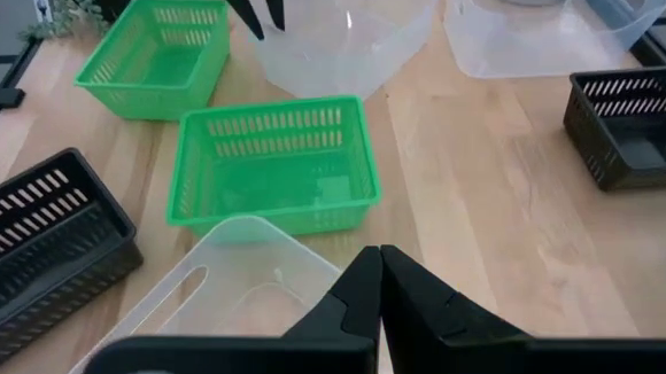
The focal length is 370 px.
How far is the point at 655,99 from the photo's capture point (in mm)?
351

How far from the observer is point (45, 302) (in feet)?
0.78

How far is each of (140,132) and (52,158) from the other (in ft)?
0.32

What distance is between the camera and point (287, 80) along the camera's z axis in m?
0.41

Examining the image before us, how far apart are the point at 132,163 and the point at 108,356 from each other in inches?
14.40

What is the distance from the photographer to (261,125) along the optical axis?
32.8cm

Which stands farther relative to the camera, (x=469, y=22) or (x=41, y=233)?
(x=469, y=22)

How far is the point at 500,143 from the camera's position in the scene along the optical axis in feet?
1.17

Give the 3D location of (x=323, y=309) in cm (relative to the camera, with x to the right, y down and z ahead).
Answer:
(-0.2, 2.2, 6.7)

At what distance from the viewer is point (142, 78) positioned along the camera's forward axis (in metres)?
0.43

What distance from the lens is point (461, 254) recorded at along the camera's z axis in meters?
0.29

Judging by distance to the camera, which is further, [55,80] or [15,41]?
[15,41]

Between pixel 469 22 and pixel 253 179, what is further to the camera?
pixel 469 22

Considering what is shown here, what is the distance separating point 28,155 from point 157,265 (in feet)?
0.65

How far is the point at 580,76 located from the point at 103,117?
1.534 feet

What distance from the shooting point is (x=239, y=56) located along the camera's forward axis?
451 millimetres

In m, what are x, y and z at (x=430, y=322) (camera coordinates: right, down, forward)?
(0.016, 0.023, 0.062)

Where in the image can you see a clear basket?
[331,36]
